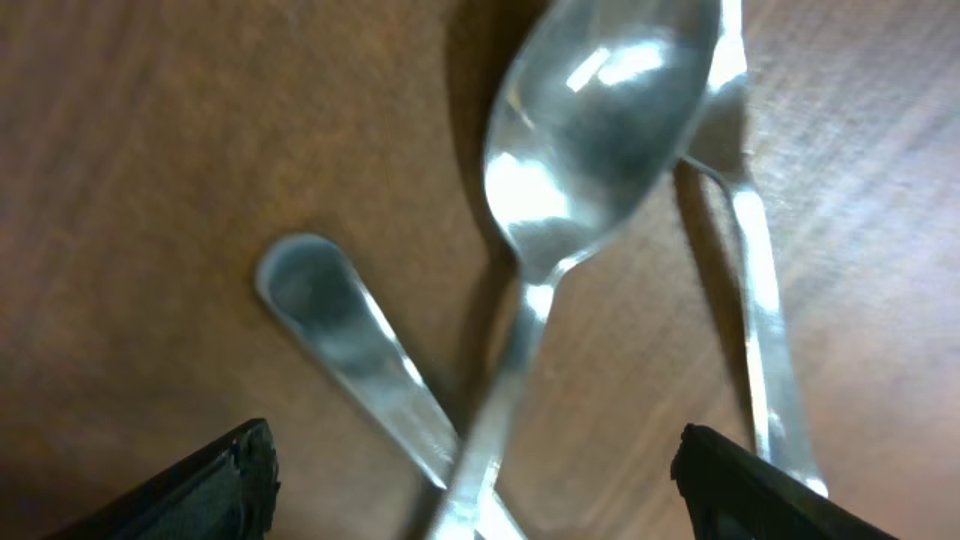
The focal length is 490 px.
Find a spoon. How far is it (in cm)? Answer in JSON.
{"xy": [311, 290], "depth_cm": 10.7}
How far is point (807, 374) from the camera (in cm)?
14.6
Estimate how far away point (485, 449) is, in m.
0.129
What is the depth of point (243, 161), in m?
0.099
